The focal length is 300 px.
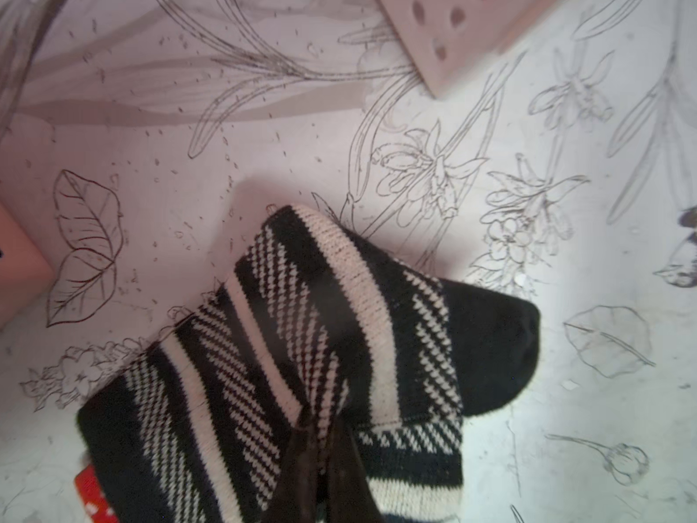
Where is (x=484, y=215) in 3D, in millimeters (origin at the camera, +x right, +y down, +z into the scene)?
(63, -20, 145)

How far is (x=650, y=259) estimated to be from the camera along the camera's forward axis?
0.157 m

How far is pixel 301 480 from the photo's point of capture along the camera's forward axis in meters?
0.065

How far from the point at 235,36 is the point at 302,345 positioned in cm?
12.7

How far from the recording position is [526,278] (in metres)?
0.150

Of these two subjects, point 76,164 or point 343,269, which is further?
point 76,164

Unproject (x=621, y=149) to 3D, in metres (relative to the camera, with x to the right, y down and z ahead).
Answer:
(0.128, -0.050, 0.152)

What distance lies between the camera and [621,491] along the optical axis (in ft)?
0.538

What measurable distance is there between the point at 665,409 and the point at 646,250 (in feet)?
0.248

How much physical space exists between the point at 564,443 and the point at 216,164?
21.0 cm

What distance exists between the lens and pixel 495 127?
143 mm

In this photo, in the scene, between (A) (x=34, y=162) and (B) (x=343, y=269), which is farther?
(A) (x=34, y=162)

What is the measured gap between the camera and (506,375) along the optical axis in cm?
9.6

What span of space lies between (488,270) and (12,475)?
24.0 cm

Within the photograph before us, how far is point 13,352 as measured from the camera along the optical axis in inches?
4.81

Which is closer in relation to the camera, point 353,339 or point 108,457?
point 353,339

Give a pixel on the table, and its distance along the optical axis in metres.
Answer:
[601,410], 0.160 metres

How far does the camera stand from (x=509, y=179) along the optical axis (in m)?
0.146
